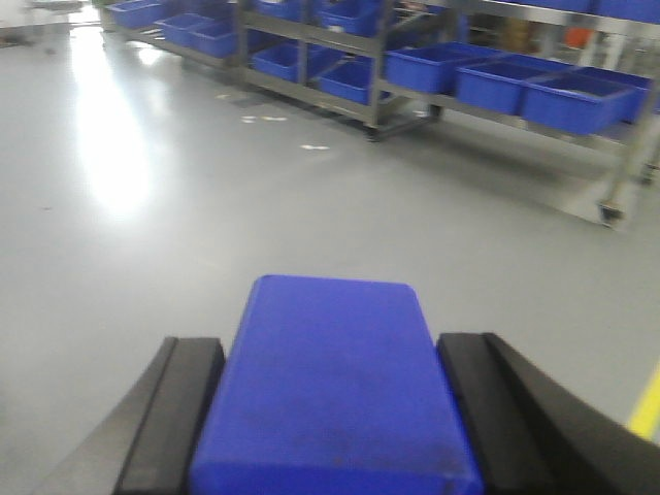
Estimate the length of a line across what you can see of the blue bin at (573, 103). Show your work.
Physical span ≈ 44.9 cm
Edges: (526, 93), (620, 113)
Span in pixels = √((620 - 526)² + (113 - 93)²) = 96 px
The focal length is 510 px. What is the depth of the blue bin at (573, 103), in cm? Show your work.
Distance = focal length × physical span / span in pixels = 510 × 44.9 / 96 = 238.5 cm
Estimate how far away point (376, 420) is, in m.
0.09
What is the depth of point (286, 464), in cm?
7.6
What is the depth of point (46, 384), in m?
1.40
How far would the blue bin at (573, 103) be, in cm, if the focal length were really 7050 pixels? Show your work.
Distance = focal length × physical span / span in pixels = 7050 × 44.9 / 96 = 3297.3 cm
